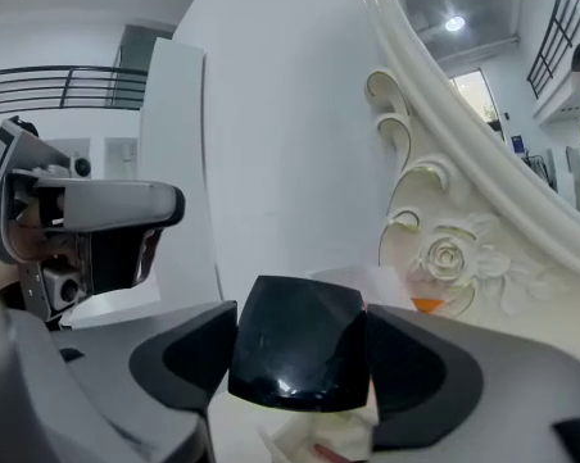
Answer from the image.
The direct distance between the glossy black case at pixel <295, 343> and the spot at <434, 318> works out to 69 mm.
The direct distance between the spot at <370, 103> and the spot at <144, 264> works out to 315 mm.
The direct distance between the spot at <385, 336> and the spot at <173, 266> works out to 772 mm.
The direct distance between the spot at <180, 207> and the spot at <308, 221> works out to 259 mm.
